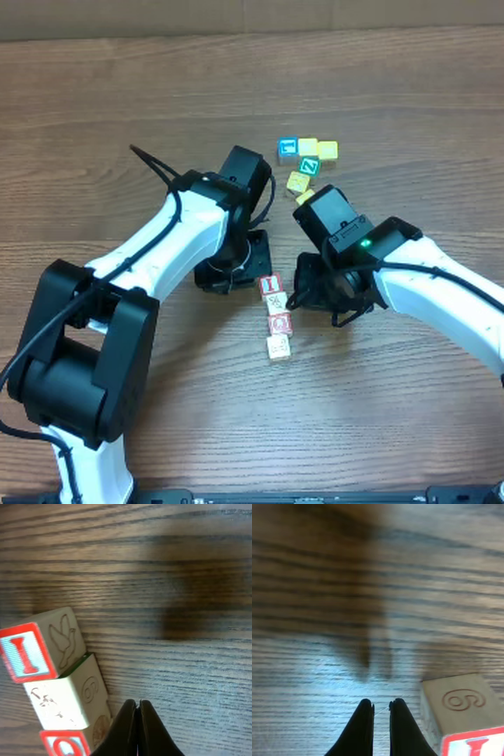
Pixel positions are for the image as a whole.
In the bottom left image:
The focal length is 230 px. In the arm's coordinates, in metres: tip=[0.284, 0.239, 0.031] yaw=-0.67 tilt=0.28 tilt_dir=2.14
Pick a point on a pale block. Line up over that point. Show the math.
Pale block: pixel (58, 700)
Going straight down, the gripper lands at: (154, 670)
Gap right in the picture ≈ -0.042 m
Gap up in the picture ≈ -0.008 m
Picture right, in the arm's axes = (cos(yaw), sin(yaw)) = (cos(-0.67), sin(-0.67)) = (0.784, -0.621)
Picture up, in the arm's axes = (-sin(yaw), cos(yaw)) = (0.621, 0.784)
Move = gap right × picture right + gap up × picture up = -0.042 × (0.784, -0.621) + (-0.008) × (0.621, 0.784) = (-0.038, 0.020) m
Target = tip + move = (0.284, 0.239) + (-0.038, 0.020) = (0.246, 0.259) m
Length of the move = √((-0.038)² + 0.020²) = 0.043 m
Lined up before moving (within 0.02 m)? 0.043 ≥ 0.02, so no
